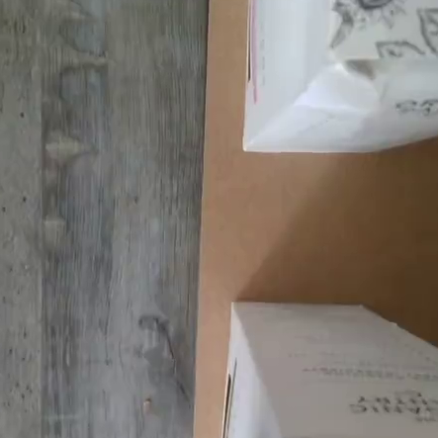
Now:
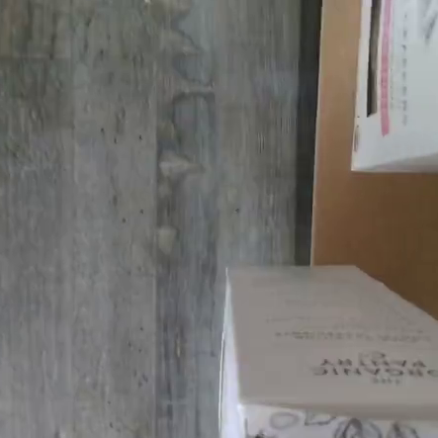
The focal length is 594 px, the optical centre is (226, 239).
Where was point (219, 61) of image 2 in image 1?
[113, 29]
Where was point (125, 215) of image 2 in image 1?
[5, 202]
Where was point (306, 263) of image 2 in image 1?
hidden
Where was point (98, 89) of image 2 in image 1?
out of view
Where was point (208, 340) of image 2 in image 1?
[102, 346]
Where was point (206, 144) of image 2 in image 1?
[98, 123]
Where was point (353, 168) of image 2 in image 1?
[245, 147]
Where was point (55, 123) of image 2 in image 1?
out of view
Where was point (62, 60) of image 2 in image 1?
out of view
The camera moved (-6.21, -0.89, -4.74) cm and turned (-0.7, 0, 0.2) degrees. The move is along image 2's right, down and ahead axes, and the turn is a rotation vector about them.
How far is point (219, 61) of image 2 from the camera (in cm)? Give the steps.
In image 1: (113, 29)
Lens distortion: small
Corrected for the turn = (113, 29) rotated by (0.7, 0, -0.2) degrees = (112, 21)
Parallax in x = 112 - 219 = -107 px
Pixels from centre = 112 - 226 = -114 px
Depth = (focal length * move right - pixels from centre * move ahead) / parallax = (594 * (-6.21) - (-114) * (-4.74)) / (-107) = (-3688.74 - 540.36) / (-107) = -4229.1 / (-107) = 39.5 cm
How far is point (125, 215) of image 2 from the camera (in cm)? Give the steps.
In image 1: (5, 202)
Lens distortion: small
Corrected for the turn = (5, 202) rotated by (0.7, 0, -0.2) degrees = (5, 195)
Parallax in x = 5 - 125 = -120 px
Pixels from centre = 5 - 226 = -221 px
Depth = (focal length * move right - pixels from centre * move ahead) / parallax = (594 * (-6.21) - (-221) * (-4.74)) / (-120) = (-3688.74 - 1047.54) / (-120) = -4736.28 / (-120) = 39.5 cm
